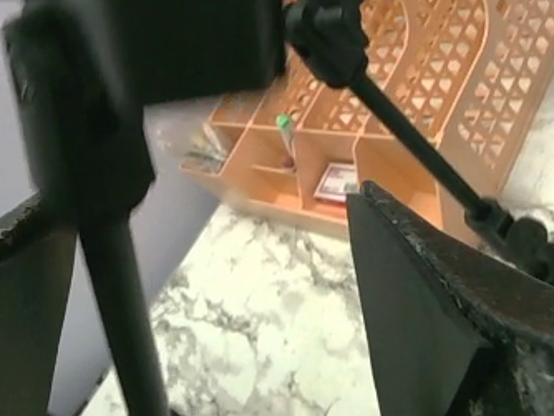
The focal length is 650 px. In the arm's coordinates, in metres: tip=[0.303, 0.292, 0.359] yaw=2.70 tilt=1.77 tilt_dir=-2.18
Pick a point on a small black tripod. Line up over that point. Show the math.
Small black tripod: at (324, 27)
Spot straight below the gripper: (210, 199)
Offset right in the image ≈ 0.022 m
Offset up in the image ≈ 0.110 m
Image right, in the arm's axes = (cos(yaw), sin(yaw)) = (cos(2.70), sin(2.70)) = (-0.904, 0.427)
Image up, in the arm's axes = (-sin(yaw), cos(yaw)) = (-0.427, -0.904)
Move = offset right × image right + offset up × image up = 0.022 × (-0.904, 0.427) + 0.110 × (-0.427, -0.904) = (-0.067, -0.090) m
Target = tip + move = (0.303, 0.292) + (-0.067, -0.090) = (0.236, 0.202) m
Length of the move = √((-0.067)² + (-0.090)²) = 0.112 m
Lined up before the move (within 0.02 m)? 0.112 ≥ 0.02, so no
